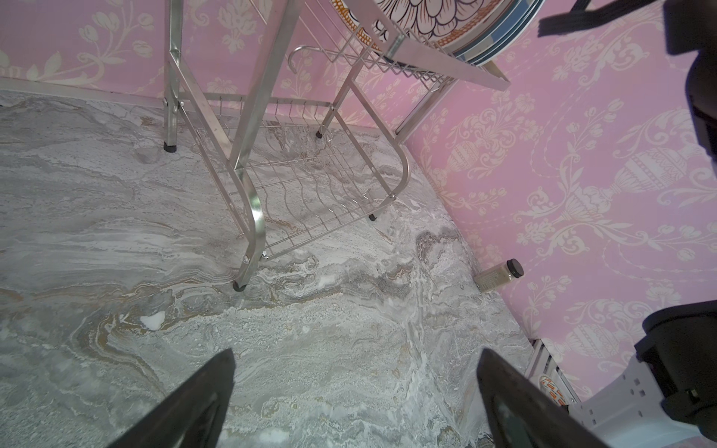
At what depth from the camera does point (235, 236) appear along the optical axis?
0.372 metres

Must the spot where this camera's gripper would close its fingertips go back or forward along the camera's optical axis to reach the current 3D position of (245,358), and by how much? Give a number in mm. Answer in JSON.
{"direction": "forward", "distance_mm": 210}

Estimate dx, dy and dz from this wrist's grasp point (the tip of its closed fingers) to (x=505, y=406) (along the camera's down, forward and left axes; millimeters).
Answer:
(4, -15, -48)

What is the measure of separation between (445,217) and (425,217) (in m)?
0.100

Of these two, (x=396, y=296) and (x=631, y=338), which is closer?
(x=396, y=296)

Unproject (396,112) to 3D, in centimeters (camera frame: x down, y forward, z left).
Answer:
(-32.2, 81.4, -13.1)

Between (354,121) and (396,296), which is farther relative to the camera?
(354,121)

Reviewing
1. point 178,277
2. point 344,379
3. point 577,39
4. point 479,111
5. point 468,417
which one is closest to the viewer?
point 178,277

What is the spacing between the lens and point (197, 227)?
34.9cm

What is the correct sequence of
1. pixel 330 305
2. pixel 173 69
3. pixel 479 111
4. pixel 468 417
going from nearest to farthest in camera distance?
1. pixel 173 69
2. pixel 330 305
3. pixel 468 417
4. pixel 479 111

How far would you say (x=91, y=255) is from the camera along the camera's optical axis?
273 mm

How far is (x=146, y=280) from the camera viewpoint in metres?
0.289

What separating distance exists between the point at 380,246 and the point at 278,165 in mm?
256

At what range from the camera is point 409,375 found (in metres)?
0.412

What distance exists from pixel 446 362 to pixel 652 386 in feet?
0.882

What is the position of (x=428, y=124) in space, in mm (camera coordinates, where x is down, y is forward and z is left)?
(-301, 851, -245)

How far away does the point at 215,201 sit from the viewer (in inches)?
15.08

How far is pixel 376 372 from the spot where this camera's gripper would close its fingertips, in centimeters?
33.8

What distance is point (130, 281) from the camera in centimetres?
28.0

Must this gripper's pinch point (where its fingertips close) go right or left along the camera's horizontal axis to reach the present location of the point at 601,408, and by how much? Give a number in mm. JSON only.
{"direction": "right", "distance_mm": 314}

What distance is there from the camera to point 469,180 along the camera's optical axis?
0.784 metres

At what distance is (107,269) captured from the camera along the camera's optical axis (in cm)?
27.5

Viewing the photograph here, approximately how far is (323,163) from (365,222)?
6.16 inches

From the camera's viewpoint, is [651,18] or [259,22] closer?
[259,22]

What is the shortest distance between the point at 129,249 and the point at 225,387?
0.301 metres

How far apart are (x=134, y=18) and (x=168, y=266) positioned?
317 millimetres

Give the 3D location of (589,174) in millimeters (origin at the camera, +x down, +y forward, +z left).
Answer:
(-98, 590, -549)
